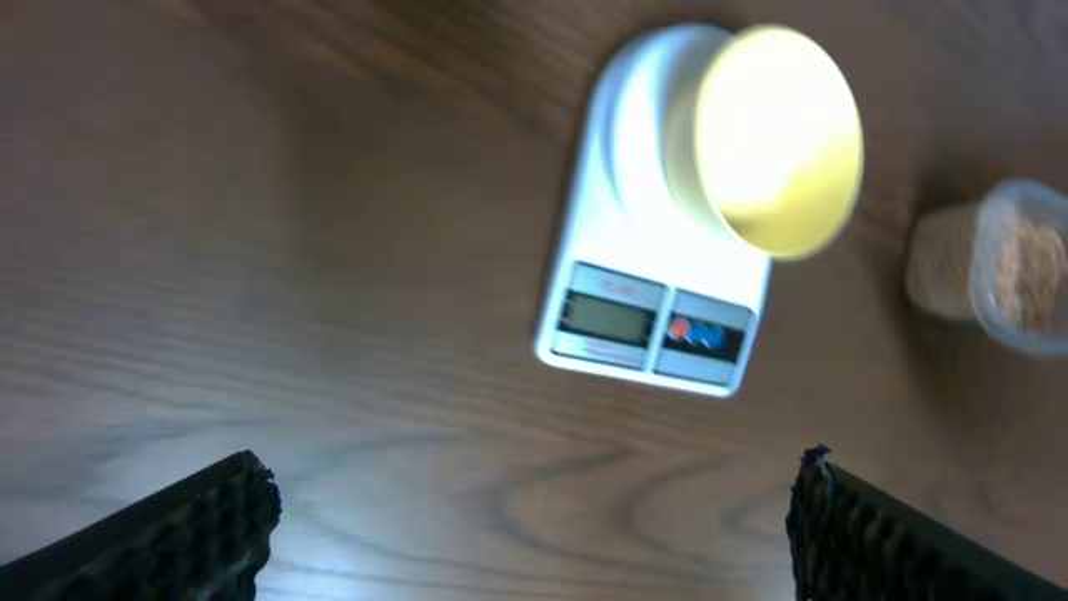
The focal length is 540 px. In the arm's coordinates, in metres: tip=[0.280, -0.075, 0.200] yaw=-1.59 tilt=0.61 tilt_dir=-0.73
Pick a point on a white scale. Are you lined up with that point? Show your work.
White scale: pixel (658, 284)
Where the gripper would land if lowered straight down: (369, 360)
Gap right in the image ~ 0.166 m
Gap up in the image ~ 0.043 m
Image right, in the arm's axes = (cos(yaw), sin(yaw)) = (cos(-1.59), sin(-1.59)) = (-0.019, -1.000)
Image up, in the arm's axes = (-sin(yaw), cos(yaw)) = (1.000, -0.019)
Move = gap right * image right + gap up * image up = 0.166 * (-0.019, -1.000) + 0.043 * (1.000, -0.019) = (0.040, -0.167) m
Goal = tip + move = (0.280, -0.075) + (0.040, -0.167) = (0.320, -0.242) m
Length of the move = sqrt(0.040**2 + (-0.167)**2) = 0.172 m
Lined up (within 0.02 m)? 0.172 >= 0.02, so no
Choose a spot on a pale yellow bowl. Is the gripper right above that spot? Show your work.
Pale yellow bowl: pixel (765, 156)
Where the gripper would land if lowered straight down: (369, 360)
Gap right in the image ~ 0.225 m
Gap up in the image ~ 0.122 m
Image right, in the arm's axes = (cos(yaw), sin(yaw)) = (cos(-1.59), sin(-1.59)) = (-0.019, -1.000)
Image up, in the arm's axes = (-sin(yaw), cos(yaw)) = (1.000, -0.019)
Move = gap right * image right + gap up * image up = 0.225 * (-0.019, -1.000) + 0.122 * (1.000, -0.019) = (0.118, -0.227) m
Goal = tip + move = (0.280, -0.075) + (0.118, -0.227) = (0.398, -0.302) m
Length of the move = sqrt(0.118**2 + (-0.227)**2) = 0.256 m
Lined up (within 0.02 m)? 0.256 >= 0.02, so no
